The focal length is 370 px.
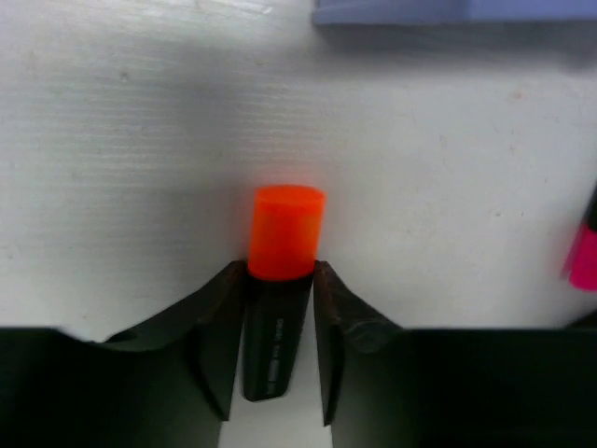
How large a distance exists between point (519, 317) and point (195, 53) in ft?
0.70

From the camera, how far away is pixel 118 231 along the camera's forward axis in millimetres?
132

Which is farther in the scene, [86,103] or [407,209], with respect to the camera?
[407,209]

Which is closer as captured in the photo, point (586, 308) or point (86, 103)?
point (86, 103)

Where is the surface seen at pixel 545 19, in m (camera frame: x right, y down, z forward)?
(0.090, -0.074, 0.129)

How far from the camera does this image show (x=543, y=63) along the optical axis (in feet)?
0.45

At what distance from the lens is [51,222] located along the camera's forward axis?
12.5 centimetres

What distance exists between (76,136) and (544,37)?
0.17m

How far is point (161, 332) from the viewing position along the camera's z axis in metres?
0.08

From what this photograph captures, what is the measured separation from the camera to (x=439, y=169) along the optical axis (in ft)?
0.49

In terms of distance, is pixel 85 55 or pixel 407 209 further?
pixel 407 209

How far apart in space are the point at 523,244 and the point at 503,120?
0.225 feet

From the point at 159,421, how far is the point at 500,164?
156 mm

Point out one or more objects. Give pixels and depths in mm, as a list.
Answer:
- orange-capped highlighter (287, 234): 130 mm
- table (131, 140): 118 mm

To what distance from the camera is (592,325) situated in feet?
0.71

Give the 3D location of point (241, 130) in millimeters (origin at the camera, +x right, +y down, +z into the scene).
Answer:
(-17, -33, 124)

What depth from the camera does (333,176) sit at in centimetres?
14.0

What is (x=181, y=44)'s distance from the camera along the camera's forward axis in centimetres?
10.9
